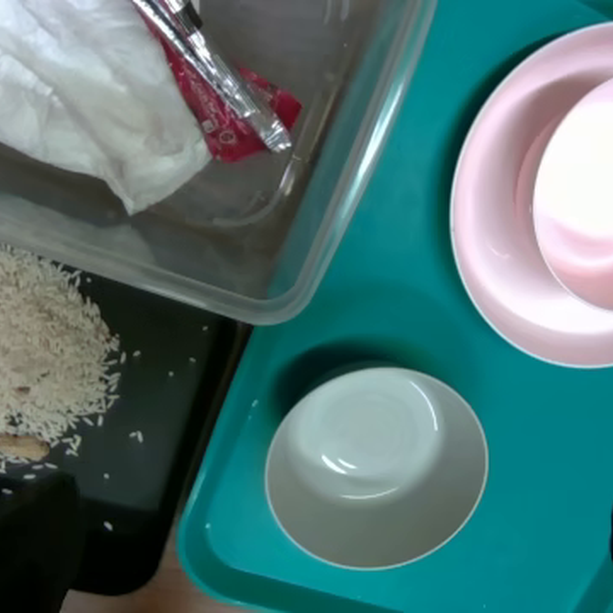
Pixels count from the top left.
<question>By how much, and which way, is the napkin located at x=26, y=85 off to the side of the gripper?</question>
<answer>Just about 139 millimetres left.</answer>
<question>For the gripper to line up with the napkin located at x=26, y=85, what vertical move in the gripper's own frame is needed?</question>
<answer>Looks like 54 millimetres up.</answer>
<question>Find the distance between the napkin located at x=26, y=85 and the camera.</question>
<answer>The camera is 235 millimetres from the napkin located at x=26, y=85.</answer>
